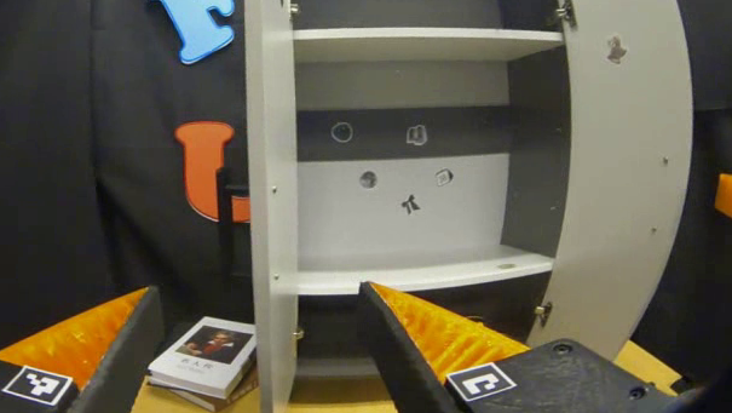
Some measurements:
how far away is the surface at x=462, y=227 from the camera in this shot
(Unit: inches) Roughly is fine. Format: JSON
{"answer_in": 30}

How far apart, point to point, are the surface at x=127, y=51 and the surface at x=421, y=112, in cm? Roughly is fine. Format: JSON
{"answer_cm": 76}

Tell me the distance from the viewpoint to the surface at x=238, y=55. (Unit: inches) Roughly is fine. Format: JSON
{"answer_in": 33}

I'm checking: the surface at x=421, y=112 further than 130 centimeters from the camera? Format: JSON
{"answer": false}

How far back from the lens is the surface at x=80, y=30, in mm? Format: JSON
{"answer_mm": 706}

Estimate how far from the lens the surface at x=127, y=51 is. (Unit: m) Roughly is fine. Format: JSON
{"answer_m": 0.78}

